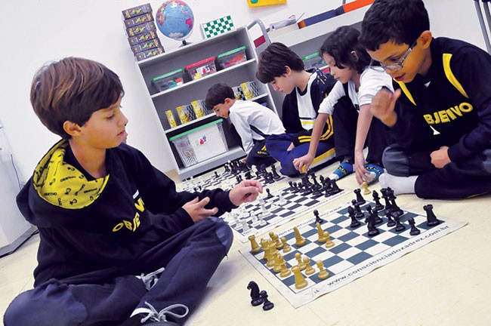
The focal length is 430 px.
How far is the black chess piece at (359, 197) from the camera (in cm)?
156.8
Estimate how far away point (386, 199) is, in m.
1.379
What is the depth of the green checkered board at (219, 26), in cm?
396.9
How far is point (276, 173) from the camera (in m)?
2.480
